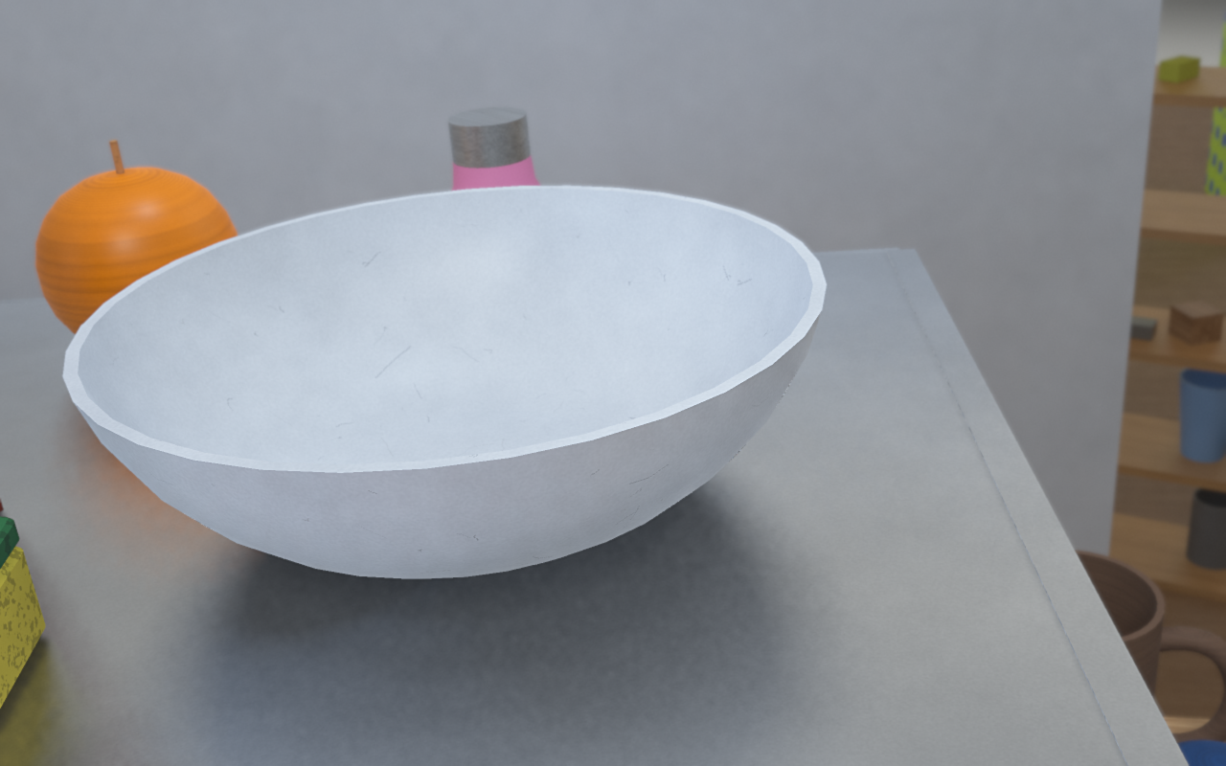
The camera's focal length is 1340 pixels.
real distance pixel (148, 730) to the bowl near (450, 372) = 14.5 cm
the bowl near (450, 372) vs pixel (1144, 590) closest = the bowl near (450, 372)
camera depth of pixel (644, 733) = 24.4 cm
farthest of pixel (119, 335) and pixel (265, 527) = pixel (119, 335)
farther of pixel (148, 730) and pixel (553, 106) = pixel (553, 106)
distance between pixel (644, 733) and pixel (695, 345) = 13.2 cm
